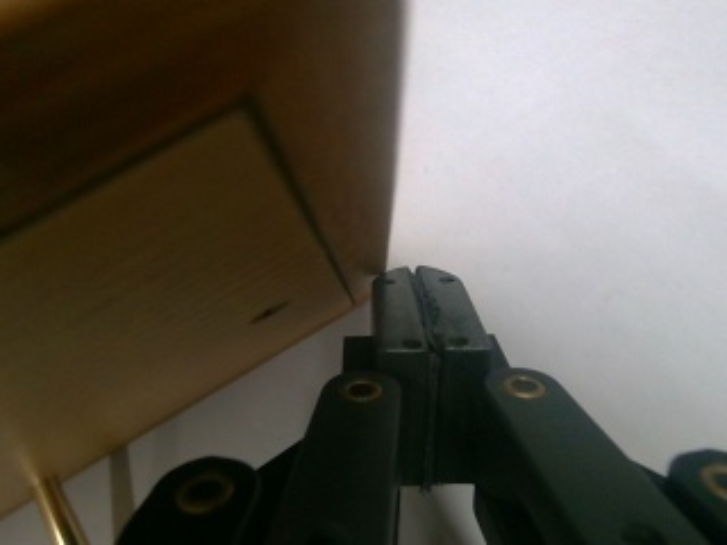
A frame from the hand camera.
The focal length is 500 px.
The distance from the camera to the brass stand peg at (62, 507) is 3.9 inches.
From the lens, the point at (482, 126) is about 6.0 inches away.
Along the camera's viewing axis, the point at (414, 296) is 3.5 inches out.
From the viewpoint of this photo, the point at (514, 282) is 5.0 inches away.
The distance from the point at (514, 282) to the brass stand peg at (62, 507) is 4.4 inches.
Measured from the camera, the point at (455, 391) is 3.0 inches away.
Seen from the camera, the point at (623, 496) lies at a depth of 1.9 inches.
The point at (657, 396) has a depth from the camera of 4.2 inches.
